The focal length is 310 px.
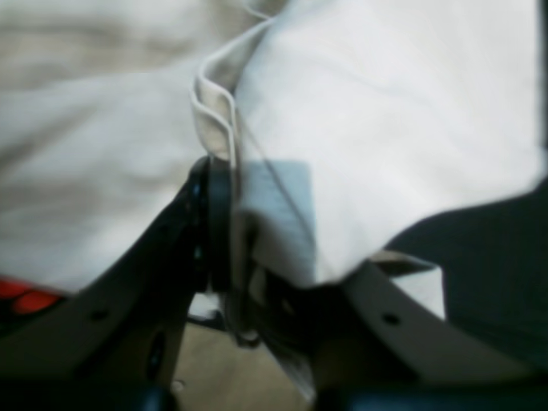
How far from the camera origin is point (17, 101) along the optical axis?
17.2 cm

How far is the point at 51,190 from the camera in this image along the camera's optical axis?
0.600 feet

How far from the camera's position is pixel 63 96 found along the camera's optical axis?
174mm

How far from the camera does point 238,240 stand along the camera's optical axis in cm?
8.8

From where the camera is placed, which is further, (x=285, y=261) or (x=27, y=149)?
(x=27, y=149)

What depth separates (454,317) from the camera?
0.738ft

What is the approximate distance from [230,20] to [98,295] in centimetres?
16.3

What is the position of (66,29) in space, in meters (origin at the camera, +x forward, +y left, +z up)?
(0.167, 0.118, 0.100)

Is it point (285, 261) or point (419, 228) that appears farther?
point (419, 228)

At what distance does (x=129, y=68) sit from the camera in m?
0.174

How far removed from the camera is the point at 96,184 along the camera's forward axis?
182 mm

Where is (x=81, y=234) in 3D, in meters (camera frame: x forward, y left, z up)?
(0.193, 0.126, -0.019)

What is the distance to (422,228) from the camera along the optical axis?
0.208 meters

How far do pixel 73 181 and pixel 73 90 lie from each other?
0.054m

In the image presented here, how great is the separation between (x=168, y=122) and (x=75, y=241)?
3.96 inches

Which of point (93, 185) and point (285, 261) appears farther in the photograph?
point (93, 185)

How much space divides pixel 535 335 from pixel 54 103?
0.350 meters

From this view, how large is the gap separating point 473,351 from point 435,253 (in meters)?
0.174

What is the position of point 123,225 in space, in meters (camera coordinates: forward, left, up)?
(0.189, 0.095, -0.013)

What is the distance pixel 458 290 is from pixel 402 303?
0.606ft

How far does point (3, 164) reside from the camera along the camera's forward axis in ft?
0.585
